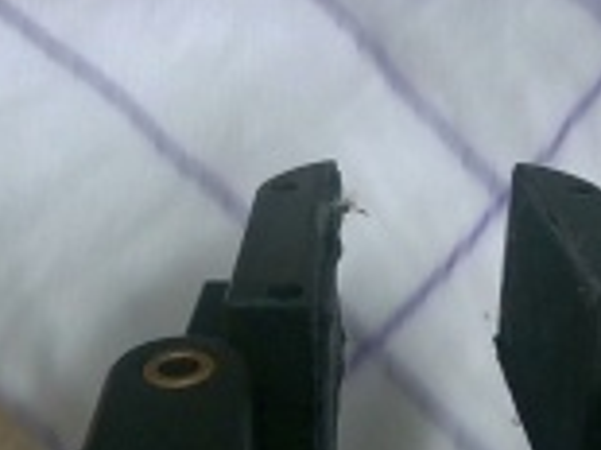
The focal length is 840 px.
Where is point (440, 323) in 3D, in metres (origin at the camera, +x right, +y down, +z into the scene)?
(0.024, 0.017, 0.144)

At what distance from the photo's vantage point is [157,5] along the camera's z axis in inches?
6.66

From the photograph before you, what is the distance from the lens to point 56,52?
160 mm

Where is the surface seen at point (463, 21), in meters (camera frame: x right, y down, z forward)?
(0.035, -0.044, 0.178)

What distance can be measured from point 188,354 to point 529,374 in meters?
0.038

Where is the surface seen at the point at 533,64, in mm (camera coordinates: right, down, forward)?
(49, -34, 174)

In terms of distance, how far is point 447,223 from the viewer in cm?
15.3

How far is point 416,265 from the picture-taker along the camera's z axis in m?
0.149

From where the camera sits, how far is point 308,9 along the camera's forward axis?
0.569 ft

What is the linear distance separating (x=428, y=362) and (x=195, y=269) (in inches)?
1.65

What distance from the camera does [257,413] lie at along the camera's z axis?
2.97 inches

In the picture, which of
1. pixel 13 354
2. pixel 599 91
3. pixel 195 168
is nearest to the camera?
pixel 13 354

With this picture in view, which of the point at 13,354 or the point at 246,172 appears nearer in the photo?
the point at 13,354

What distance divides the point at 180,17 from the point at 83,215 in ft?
0.156

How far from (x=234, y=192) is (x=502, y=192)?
1.99 inches

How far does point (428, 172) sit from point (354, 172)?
0.047 ft

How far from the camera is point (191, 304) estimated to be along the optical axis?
140 millimetres

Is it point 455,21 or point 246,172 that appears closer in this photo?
point 246,172

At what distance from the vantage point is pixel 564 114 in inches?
6.66

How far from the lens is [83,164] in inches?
5.90

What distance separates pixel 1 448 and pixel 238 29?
89 mm

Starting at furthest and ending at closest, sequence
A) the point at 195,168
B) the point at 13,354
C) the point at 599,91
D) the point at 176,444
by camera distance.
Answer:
the point at 599,91
the point at 195,168
the point at 13,354
the point at 176,444
